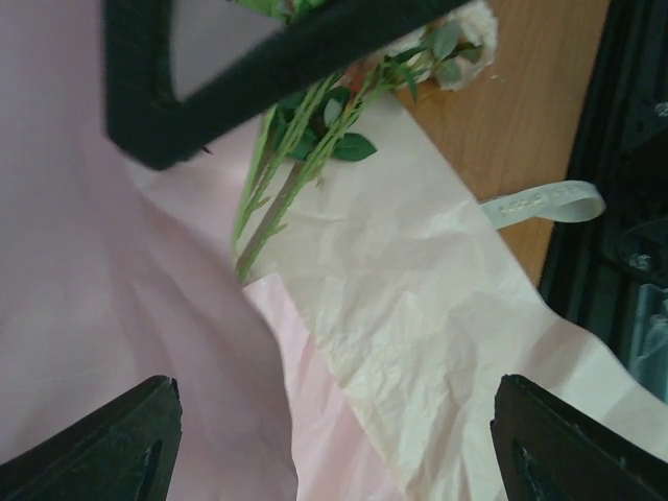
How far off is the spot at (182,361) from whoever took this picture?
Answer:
The depth is 0.259m.
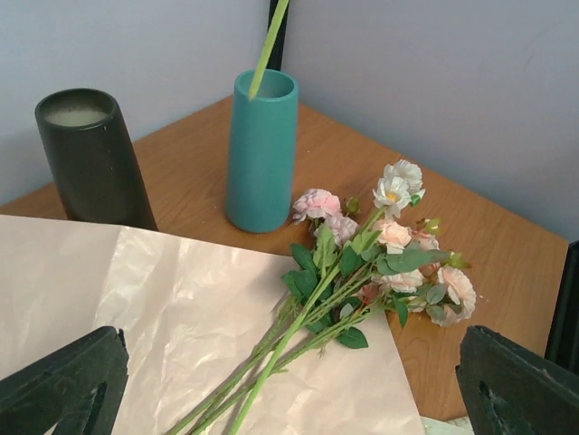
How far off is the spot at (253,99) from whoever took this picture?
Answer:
The depth is 0.373m.
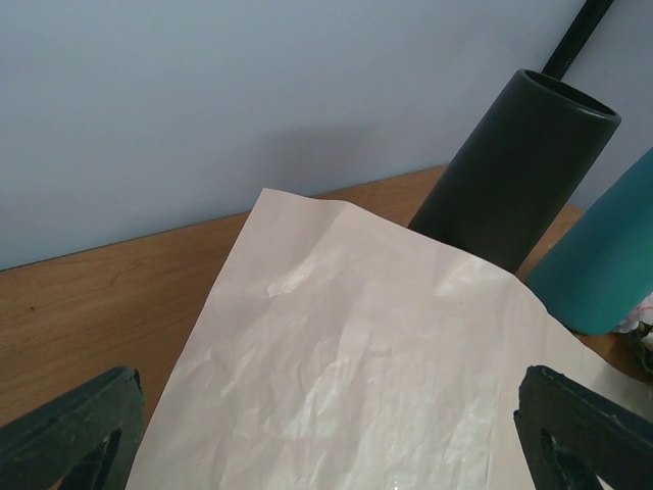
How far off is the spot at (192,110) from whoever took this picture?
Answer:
The depth is 0.312m.
